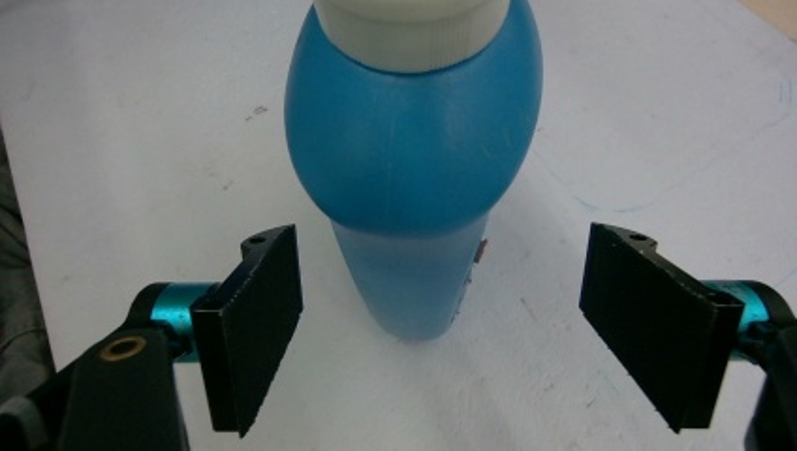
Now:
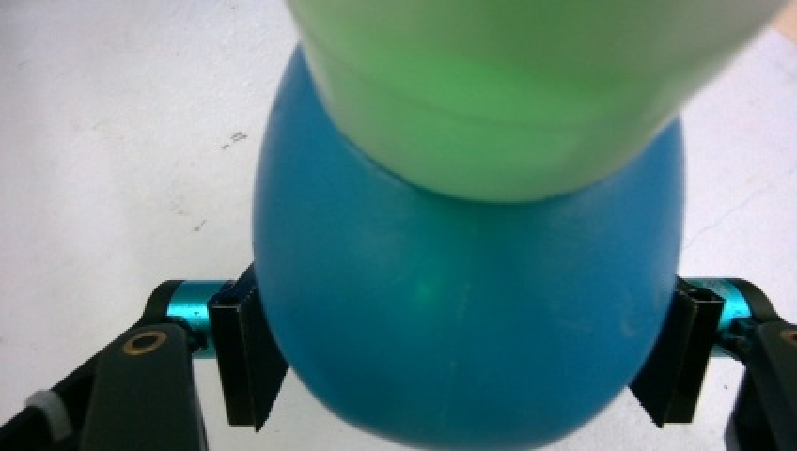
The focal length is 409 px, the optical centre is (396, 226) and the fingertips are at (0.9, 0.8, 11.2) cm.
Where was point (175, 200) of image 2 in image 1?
[207, 164]
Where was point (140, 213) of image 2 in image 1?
[177, 175]
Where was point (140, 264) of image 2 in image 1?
[179, 215]
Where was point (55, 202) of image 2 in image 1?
[105, 166]
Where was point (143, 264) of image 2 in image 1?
[183, 215]
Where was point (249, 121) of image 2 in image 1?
[268, 96]
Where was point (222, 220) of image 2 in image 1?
[247, 181]
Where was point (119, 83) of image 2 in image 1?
[156, 65]
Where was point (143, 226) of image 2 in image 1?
[181, 186]
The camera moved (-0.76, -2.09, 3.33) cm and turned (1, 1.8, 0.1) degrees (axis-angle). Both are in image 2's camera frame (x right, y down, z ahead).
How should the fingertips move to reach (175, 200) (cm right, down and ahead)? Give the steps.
Match in image 1: (207, 164)
Lens distortion: small
Corrected for the turn = (207, 164) rotated by (-1, -1.8, -0.1) degrees = (192, 171)
Shift in y = 171 - 200 = -29 px
Pixels from centre = 171 - 226 = -55 px
Depth = (focal length × move down - pixels from centre × move ahead) / shift = (409 × (-2.09) - (-55) × 3.33) / (-29) = (-854.81 - (-183.15)) / (-29) = -671.66 / (-29) = 23.2 cm
Right of the camera = (x - centre x) × depth / focal length = (175 - 396) × 23.2 / 409 = -12.5 cm
Down from the camera = (y - centre y) × depth / focal length = (200 - 226) × 23.2 / 409 = -1.5 cm
Offset = (right, down, depth) - fingertips = (-12.5, -1.5, 23.2) - (0.9, 0.8, 11.2) = (-13.4, -2.3, 12.0) cm
Is that point where the fingertips would close? no
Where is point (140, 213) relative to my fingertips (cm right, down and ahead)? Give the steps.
Match in image 1: (177, 175)
Lens distortion: small
Corrected for the turn = (177, 175) rotated by (-1, -1.8, -0.1) degrees = (161, 182)
Shift in y = 182 - 213 = -31 px
Pixels from centre = 182 - 226 = -44 px
Depth = (focal length × move down - pixels from centre × move ahead) / shift = (409 × (-2.09) - (-44) × 3.33) / (-31) = (-854.81 - (-146.52)) / (-31) = -708.29 / (-31) = 22.8 cm
Right of the camera = (x - centre x) × depth / focal length = (140 - 396) × 22.8 / 409 = -14.3 cm
Down from the camera = (y - centre y) × depth / focal length = (213 - 226) × 22.8 / 409 = -0.7 cm
Offset = (right, down, depth) - fingertips = (-14.3, -0.7, 22.8) - (0.9, 0.8, 11.2) = (-15.2, -1.5, 11.6) cm
Is that point where the fingertips would close? no
